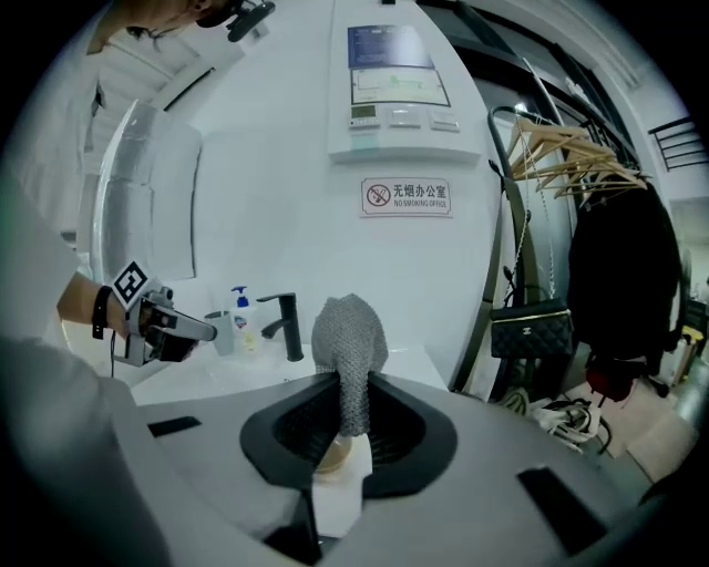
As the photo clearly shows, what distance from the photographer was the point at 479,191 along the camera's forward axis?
15.00 inches

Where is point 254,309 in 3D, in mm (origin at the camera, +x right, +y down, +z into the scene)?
(-268, 66, 399)

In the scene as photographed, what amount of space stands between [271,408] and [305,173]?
562 millimetres

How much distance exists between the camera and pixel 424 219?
41.9cm

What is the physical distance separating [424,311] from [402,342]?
0.357ft

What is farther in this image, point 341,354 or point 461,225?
point 461,225

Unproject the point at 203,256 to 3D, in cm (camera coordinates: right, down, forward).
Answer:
(-59.9, -11.1, 51.7)

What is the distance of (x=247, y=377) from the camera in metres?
0.332

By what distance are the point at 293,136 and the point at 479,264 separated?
70.7cm

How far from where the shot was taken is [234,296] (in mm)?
514

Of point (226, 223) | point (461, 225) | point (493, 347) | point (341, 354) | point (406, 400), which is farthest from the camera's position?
point (226, 223)

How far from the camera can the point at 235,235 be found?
488 mm

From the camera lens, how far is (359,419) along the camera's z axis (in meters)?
0.085

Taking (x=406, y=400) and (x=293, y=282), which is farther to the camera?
(x=293, y=282)

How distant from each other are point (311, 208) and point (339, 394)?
47.7 cm

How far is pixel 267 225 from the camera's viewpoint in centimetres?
47.2

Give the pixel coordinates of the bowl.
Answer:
(334, 453)

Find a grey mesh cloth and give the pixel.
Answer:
[349, 338]

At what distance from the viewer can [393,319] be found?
45.4 cm
